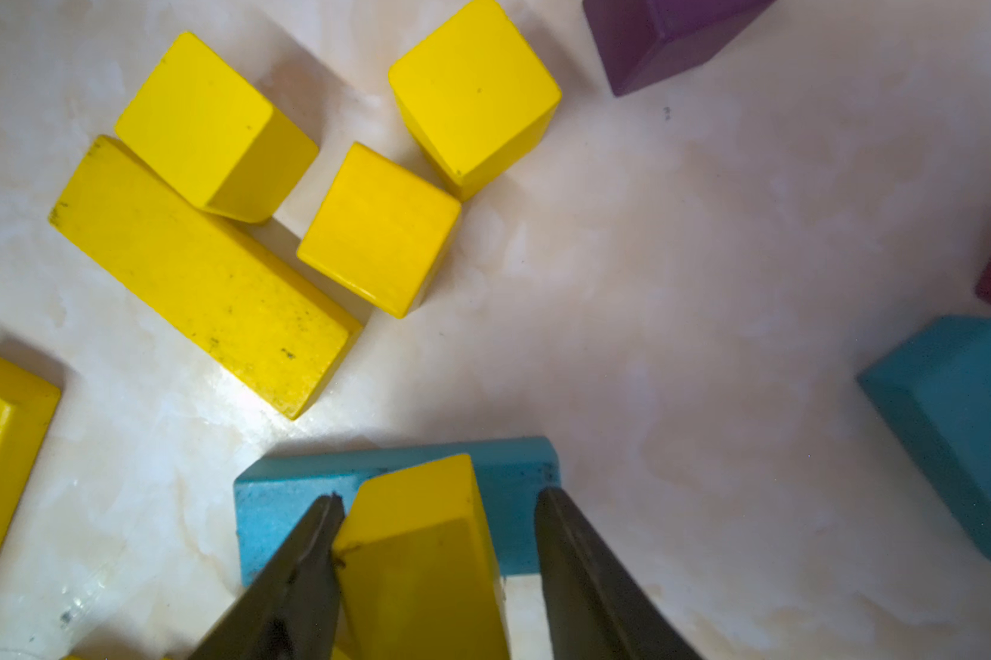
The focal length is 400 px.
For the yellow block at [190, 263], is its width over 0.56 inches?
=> yes
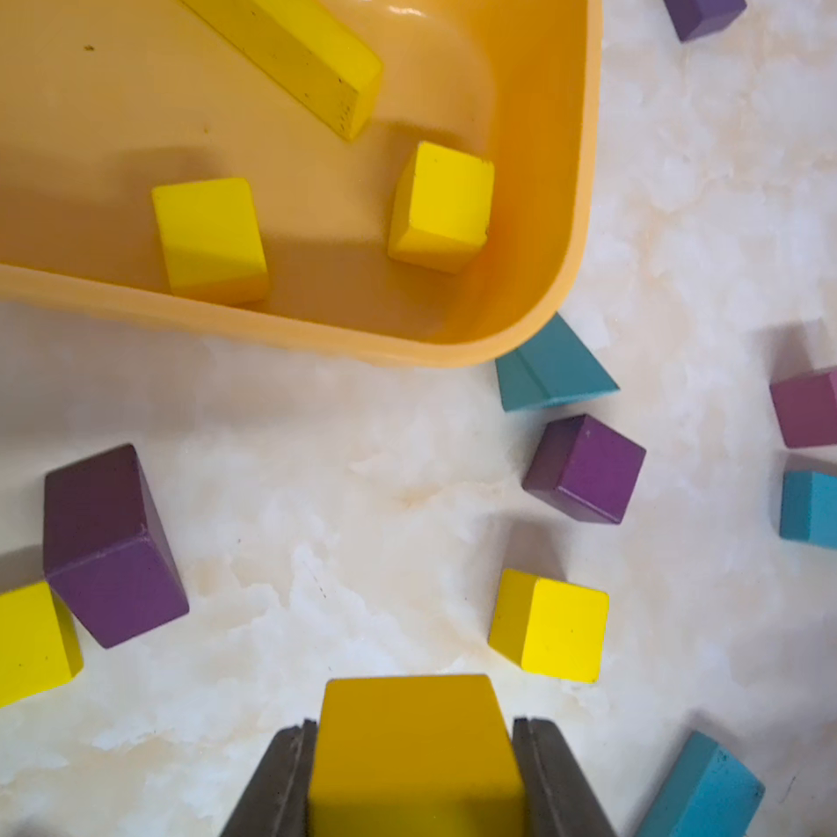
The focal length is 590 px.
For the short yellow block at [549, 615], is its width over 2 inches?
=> no
